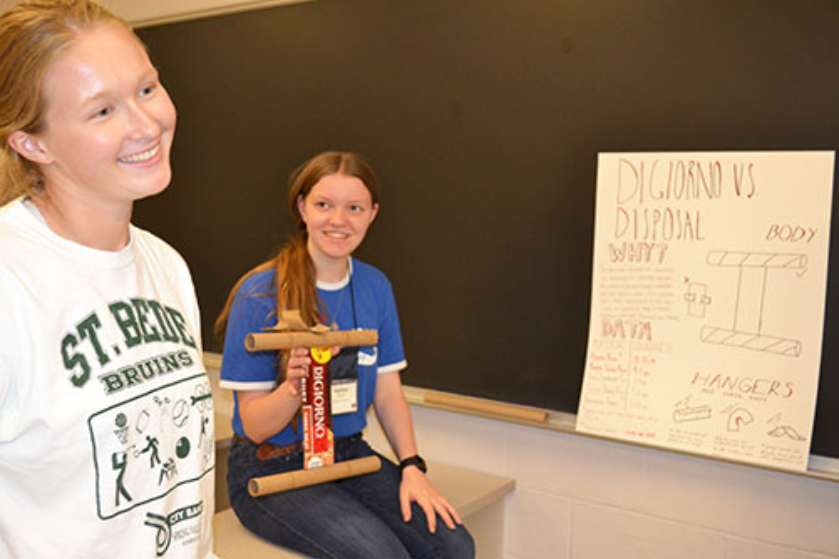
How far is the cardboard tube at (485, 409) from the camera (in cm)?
227.1
